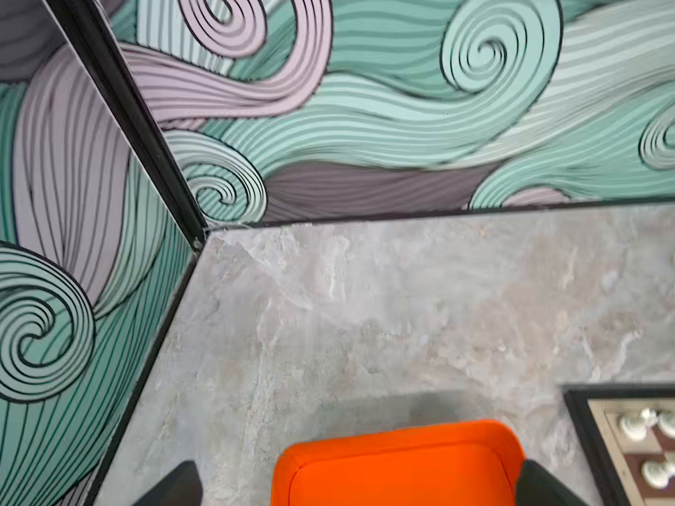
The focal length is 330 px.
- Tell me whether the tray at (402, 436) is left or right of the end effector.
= right
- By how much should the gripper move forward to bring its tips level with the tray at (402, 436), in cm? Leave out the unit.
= 11.7
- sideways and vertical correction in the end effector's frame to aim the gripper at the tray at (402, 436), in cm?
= right 3.7, then down 12.3
